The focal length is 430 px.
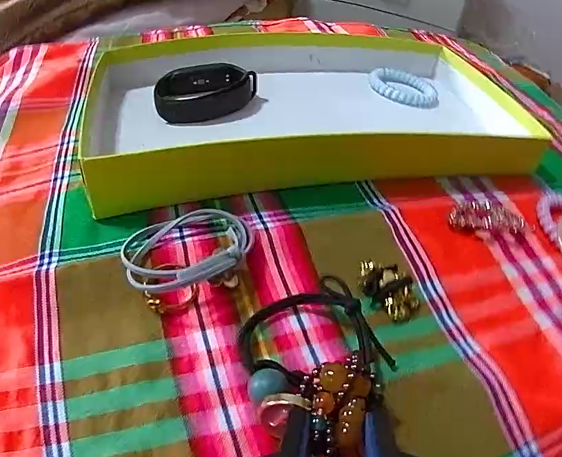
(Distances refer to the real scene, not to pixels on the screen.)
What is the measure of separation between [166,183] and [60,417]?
0.359ft

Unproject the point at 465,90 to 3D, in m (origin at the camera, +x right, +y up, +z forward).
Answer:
(0.147, 0.121, 0.318)

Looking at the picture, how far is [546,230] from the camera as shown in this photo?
0.698 feet

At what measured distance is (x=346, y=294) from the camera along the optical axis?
16.7 centimetres

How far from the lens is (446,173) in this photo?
239 millimetres

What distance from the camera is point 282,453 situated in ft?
0.292

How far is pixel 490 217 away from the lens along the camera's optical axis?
0.688 feet

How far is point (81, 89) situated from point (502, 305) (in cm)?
31.4

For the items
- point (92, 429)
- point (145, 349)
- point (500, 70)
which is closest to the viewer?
point (92, 429)

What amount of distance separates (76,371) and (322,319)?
96 mm

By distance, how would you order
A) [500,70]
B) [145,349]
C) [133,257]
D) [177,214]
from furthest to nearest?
[500,70] > [177,214] > [133,257] > [145,349]

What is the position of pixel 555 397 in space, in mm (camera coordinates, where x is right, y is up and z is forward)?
(113, -66, 138)

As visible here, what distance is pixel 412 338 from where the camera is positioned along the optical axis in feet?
0.515

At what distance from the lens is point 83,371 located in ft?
0.446

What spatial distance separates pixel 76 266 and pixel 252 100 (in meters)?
0.163

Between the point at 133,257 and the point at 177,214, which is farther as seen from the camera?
the point at 177,214

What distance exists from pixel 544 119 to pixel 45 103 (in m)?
0.418

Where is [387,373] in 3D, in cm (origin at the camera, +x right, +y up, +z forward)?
(3.8, -5.2, 14.4)

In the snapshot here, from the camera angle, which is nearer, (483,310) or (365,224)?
(483,310)

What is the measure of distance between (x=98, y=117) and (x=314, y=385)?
0.648 ft

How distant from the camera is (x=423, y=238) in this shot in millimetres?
197

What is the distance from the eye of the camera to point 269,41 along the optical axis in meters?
0.303
